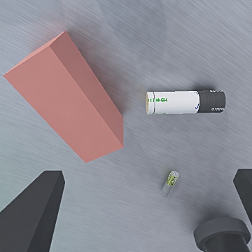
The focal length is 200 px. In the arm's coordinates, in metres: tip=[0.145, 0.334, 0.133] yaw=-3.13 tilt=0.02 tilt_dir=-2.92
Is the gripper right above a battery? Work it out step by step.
Battery: at (185, 102)
Where the gripper would land: (134, 76)
Error right in the image ≈ 0.045 m
Error up in the image ≈ -0.018 m
Image right, in the arm's axes = (cos(yaw), sin(yaw)) = (cos(-3.13), sin(-3.13)) = (-1.000, -0.012)
Image up, in the arm's axes = (-sin(yaw), cos(yaw)) = (0.012, -1.000)
Move = error right × image right + error up × image up = 0.045 × (-1.000, -0.012) + (-0.018) × (0.012, -1.000) = (-0.045, 0.017) m
Target = tip + move = (0.145, 0.334) + (-0.045, 0.017) = (0.100, 0.351) m
Distance to move = √((-0.045)² + 0.017²) = 0.048 m
Lined up (within 0.02 m)? 0.048 ≥ 0.02, so no
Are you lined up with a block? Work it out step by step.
Block: at (69, 98)
Where the gripper would land: (134, 76)
Error right in the image ≈ -0.051 m
Error up in the image ≈ 0.004 m
Image right, in the arm's axes = (cos(yaw), sin(yaw)) = (cos(-3.13), sin(-3.13)) = (-1.000, -0.012)
Image up, in the arm's axes = (-sin(yaw), cos(yaw)) = (0.012, -1.000)
Move = error right × image right + error up × image up = -0.051 × (-1.000, -0.012) + 0.004 × (0.012, -1.000) = (0.051, -0.003) m
Target = tip + move = (0.145, 0.334) + (0.051, -0.003) = (0.196, 0.331) m
Distance to move = √(0.051² + (-0.003)²) = 0.051 m
Lined up (within 0.02 m)? 0.051 ≥ 0.02, so no
